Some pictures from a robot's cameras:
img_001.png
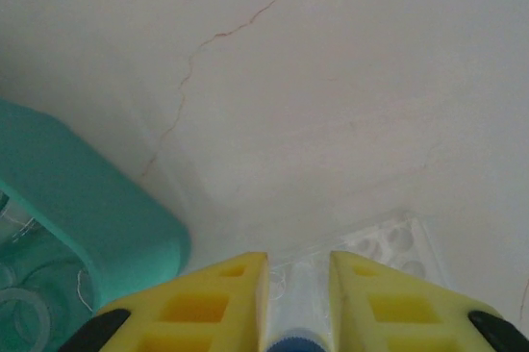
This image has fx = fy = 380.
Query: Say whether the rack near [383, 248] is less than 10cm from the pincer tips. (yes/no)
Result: No
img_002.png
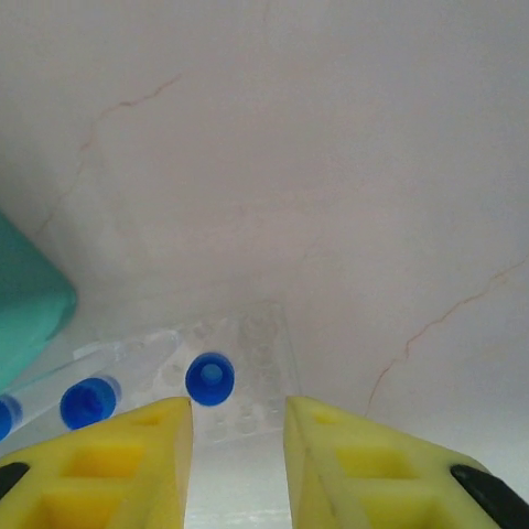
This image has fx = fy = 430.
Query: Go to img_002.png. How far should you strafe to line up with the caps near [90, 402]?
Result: 4.6cm left to line up with the caps near [90, 402].
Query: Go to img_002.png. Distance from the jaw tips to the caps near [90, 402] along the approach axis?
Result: Around 3.2cm to go.
